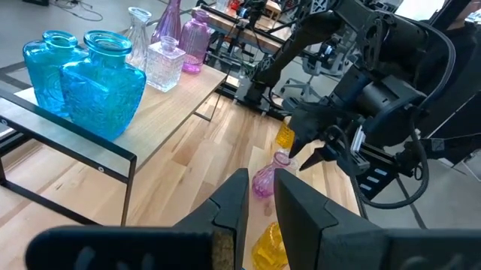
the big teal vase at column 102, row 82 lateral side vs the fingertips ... left
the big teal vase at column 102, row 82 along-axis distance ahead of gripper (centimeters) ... 16.3
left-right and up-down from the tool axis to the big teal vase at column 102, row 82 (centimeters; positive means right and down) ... [-15.8, -2.2]
